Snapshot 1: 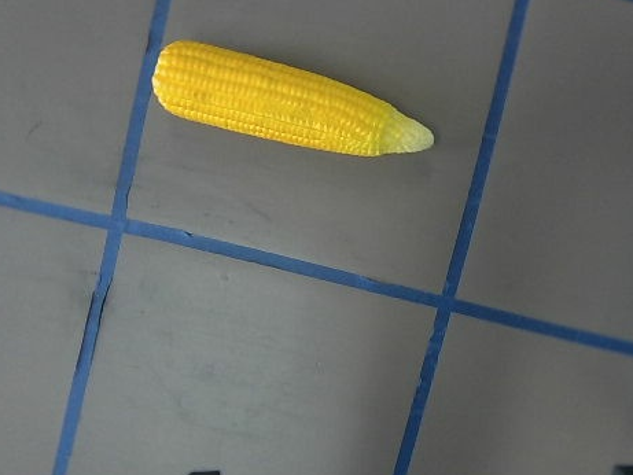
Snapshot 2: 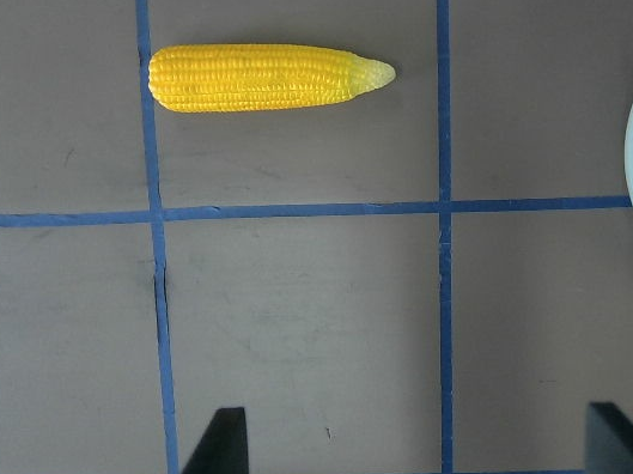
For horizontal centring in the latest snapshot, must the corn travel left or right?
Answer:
Right.
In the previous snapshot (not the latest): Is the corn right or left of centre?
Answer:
Left.
